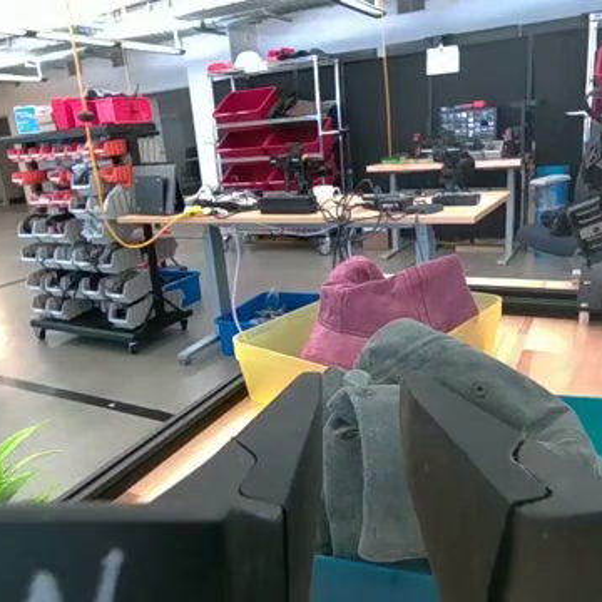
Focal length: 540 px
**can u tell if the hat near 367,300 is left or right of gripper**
Right

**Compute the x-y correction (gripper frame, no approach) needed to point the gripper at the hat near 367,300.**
Right: 3.8 cm, then down: 11.4 cm

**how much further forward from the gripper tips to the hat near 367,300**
About 38.7 cm

